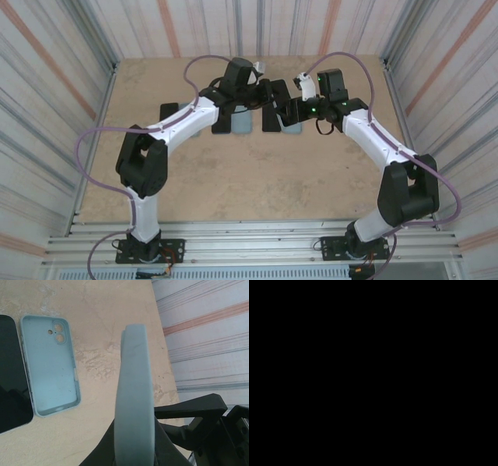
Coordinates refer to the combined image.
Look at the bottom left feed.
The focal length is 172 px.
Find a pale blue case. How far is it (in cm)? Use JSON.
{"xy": [49, 369], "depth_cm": 26.3}
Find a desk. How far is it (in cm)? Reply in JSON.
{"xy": [102, 295], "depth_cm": 38.3}
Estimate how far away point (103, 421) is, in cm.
32.5
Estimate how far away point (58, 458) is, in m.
0.251
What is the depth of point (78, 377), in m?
0.300
